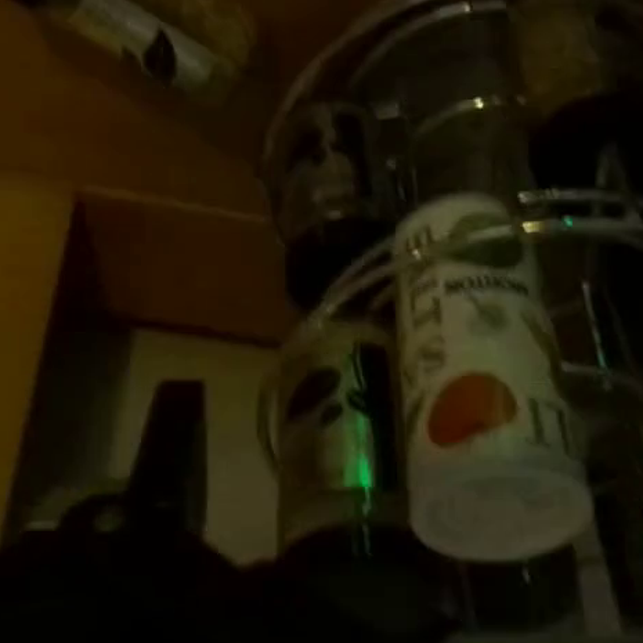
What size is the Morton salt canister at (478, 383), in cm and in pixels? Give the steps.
Real size ≈ 7.8 cm
Opposite edges: (456, 249), (509, 560)
Size in the image = sqrt((509 - 456)^2 + (560 - 249)^2) = 315 px
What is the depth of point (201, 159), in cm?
45.8
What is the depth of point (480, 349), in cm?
24.3
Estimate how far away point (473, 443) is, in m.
0.23
